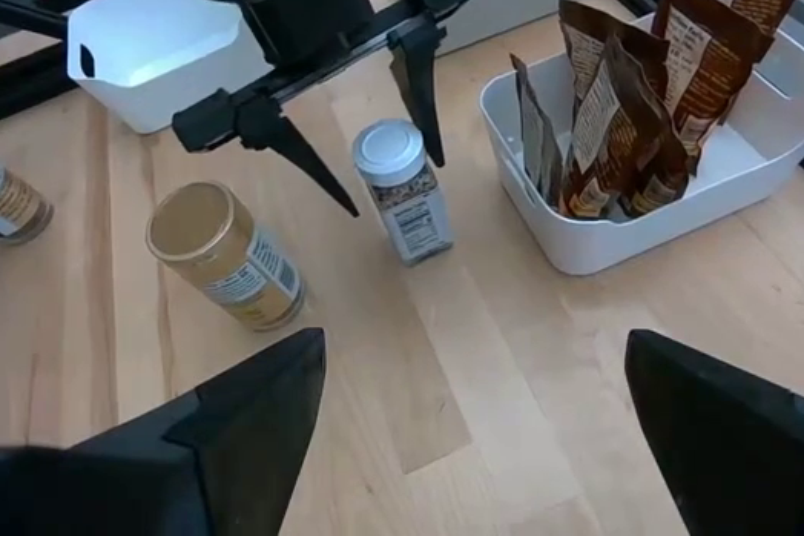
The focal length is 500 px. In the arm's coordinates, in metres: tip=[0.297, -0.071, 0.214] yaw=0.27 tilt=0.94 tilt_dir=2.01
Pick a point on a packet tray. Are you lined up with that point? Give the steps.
Packet tray: pixel (795, 129)
Where the gripper would land, going straight down: (532, 488)
Gap right in the picture ≈ 0.199 m
Gap up in the picture ≈ 0.209 m
Picture right, in the arm's axes = (cos(yaw), sin(yaw)) = (cos(0.27), sin(0.27)) = (0.964, 0.267)
Picture up, in the arm's axes = (-sin(yaw), cos(yaw)) = (-0.267, 0.964)
Move = gap right × picture right + gap up × picture up = 0.199 × (0.964, 0.267) + 0.209 × (-0.267, 0.964) = (0.136, 0.255) m
Goal = tip + move = (0.297, -0.071) + (0.136, 0.255) = (0.433, 0.184) m
Distance to move = √(0.136² + 0.255²) = 0.289 m
Lined up (within 0.02 m)? 0.289 ≥ 0.02, so no
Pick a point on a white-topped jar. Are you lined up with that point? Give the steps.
White-topped jar: pixel (401, 189)
Where the gripper would land, going straight down: (532, 488)
Gap right in the picture ≈ -0.057 m
Gap up in the picture ≈ 0.156 m
Picture right, in the arm's axes = (cos(yaw), sin(yaw)) = (cos(0.27), sin(0.27)) = (0.964, 0.267)
Picture up, in the arm's axes = (-sin(yaw), cos(yaw)) = (-0.267, 0.964)
Move = gap right × picture right + gap up × picture up = -0.057 × (0.964, 0.267) + 0.156 × (-0.267, 0.964) = (-0.097, 0.135) m
Goal = tip + move = (0.297, -0.071) + (-0.097, 0.135) = (0.200, 0.064) m
Distance to move = √((-0.097)² + 0.135²) = 0.166 m
Lined up (within 0.02 m)? 0.166 ≥ 0.02, so no
